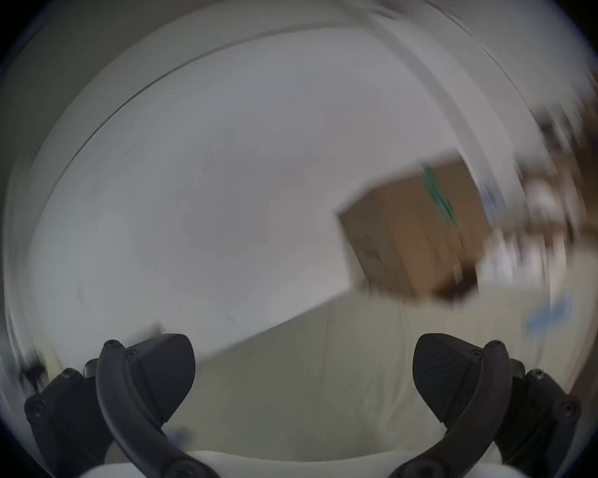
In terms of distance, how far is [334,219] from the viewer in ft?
4.128

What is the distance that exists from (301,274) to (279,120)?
1126mm

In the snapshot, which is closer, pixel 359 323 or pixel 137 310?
pixel 359 323

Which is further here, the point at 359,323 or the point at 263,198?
the point at 263,198

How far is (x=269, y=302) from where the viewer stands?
1220 millimetres

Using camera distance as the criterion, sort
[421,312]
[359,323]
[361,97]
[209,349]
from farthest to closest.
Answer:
[361,97], [209,349], [359,323], [421,312]

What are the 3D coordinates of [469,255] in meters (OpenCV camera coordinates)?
(0.716, 0.064, 0.619)

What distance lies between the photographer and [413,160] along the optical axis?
50.68 inches

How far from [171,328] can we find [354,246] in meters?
1.470

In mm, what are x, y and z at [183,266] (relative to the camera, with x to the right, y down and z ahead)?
(-819, 190, 1225)

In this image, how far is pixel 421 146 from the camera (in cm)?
129.5

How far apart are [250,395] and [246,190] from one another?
3.784 ft

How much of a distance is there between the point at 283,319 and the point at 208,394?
2.238 feet

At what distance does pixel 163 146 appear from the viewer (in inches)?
50.79

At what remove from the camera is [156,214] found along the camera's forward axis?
1247 mm

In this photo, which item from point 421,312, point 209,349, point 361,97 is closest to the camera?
point 421,312

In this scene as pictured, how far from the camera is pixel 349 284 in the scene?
123.3 centimetres

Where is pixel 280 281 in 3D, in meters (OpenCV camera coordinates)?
(-0.118, 0.273, 1.230)

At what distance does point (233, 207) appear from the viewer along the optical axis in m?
1.257

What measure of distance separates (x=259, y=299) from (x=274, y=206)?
0.618 metres

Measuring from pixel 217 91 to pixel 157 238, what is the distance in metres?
1.346

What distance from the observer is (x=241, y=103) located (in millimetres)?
1314

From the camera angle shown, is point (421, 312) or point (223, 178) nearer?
point (421, 312)
